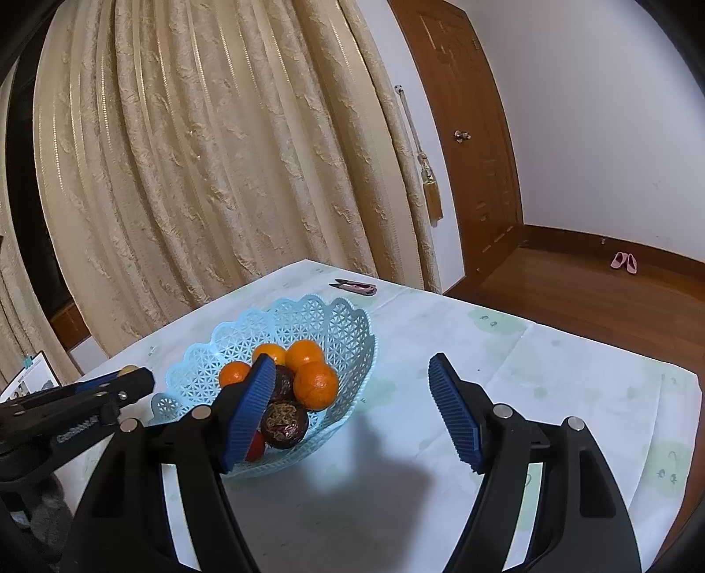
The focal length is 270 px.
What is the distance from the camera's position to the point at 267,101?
620mm

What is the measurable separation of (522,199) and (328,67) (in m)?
1.945

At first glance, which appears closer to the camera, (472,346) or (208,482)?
(208,482)

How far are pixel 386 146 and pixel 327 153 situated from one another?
22.0 centimetres

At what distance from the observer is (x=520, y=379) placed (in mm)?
174

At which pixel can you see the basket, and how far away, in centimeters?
(334, 318), 26.7 centimeters

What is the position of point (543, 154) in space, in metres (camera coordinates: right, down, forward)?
(1.523, -1.053, 1.524)

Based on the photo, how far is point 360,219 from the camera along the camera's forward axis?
0.879 m

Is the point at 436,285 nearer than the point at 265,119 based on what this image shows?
No

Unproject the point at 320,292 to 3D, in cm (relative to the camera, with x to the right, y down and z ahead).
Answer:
(-4.5, 0.4, 43.2)

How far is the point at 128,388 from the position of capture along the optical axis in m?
0.118

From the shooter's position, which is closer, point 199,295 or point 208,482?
point 208,482

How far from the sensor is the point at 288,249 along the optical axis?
856mm

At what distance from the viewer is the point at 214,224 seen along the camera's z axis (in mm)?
669

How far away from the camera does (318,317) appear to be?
28.2 cm

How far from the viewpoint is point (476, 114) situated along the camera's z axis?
1368 mm

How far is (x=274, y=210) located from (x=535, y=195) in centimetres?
208.5

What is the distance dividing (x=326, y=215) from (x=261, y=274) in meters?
0.288
